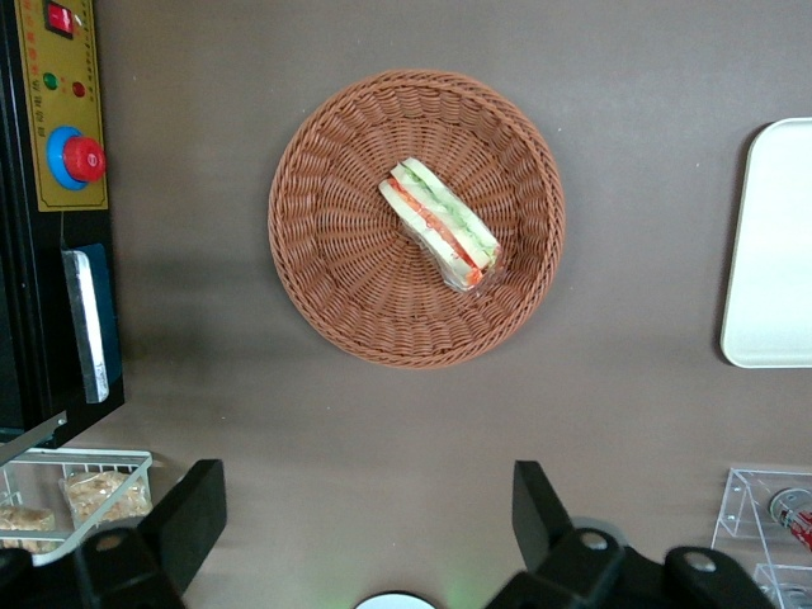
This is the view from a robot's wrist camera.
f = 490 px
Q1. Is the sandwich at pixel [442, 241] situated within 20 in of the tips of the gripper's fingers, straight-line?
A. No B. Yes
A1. B

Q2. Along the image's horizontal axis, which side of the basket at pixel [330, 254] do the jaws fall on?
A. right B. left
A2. A

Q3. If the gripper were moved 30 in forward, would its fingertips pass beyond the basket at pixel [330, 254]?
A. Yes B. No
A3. A

